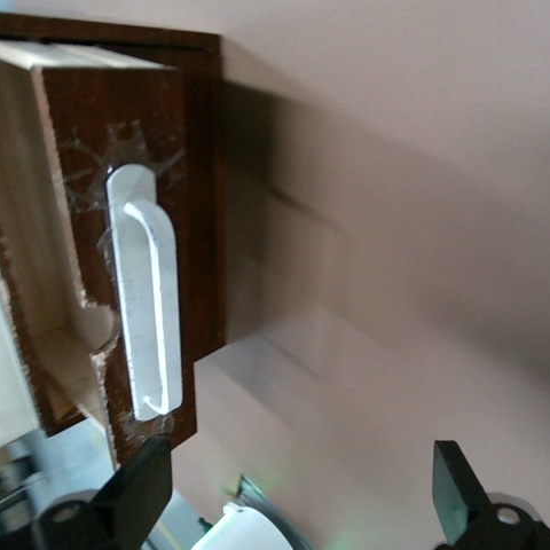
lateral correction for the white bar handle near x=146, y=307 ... Left
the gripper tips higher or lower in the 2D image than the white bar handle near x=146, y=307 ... Lower
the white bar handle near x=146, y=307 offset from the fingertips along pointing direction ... 14.0 cm
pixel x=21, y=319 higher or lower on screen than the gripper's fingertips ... Higher
